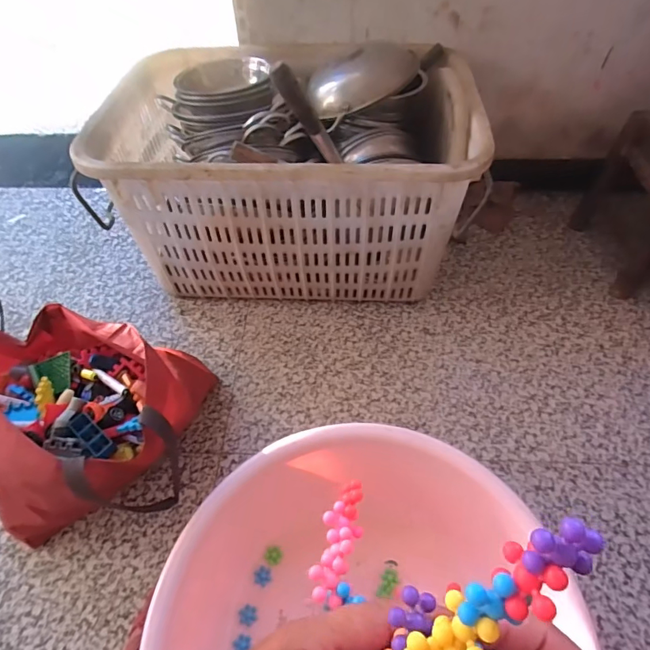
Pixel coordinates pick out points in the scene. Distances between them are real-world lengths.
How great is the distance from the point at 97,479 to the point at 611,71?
1.31 metres

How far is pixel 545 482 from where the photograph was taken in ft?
2.43

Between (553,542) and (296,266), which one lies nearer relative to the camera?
(553,542)

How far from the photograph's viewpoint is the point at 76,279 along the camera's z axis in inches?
41.91

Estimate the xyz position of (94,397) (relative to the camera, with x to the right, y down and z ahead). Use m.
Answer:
(-0.328, 0.104, 0.625)

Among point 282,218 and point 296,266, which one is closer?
point 282,218

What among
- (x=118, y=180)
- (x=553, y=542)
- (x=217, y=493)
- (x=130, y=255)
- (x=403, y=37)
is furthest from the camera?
(x=130, y=255)

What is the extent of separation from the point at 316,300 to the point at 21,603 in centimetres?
72.8

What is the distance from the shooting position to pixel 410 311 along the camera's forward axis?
982 millimetres

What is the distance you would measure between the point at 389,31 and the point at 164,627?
114.6cm

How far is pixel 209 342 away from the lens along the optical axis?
3.087 feet

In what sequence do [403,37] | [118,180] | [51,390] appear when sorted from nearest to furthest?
[51,390], [118,180], [403,37]

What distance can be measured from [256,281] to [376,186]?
0.34m

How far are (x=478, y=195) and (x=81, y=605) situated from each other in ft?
4.08

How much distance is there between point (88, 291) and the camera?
1040 mm

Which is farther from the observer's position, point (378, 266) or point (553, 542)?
point (378, 266)

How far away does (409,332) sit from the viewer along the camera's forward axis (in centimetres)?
94.6

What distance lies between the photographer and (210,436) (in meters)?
0.81

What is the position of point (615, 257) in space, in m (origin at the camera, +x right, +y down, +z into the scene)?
(0.711, -0.164, 1.074)

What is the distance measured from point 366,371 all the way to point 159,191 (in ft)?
1.66

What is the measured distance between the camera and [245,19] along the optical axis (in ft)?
3.20

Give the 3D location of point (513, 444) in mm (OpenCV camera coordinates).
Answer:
(338, 213, 785)

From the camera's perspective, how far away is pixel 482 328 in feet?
3.10
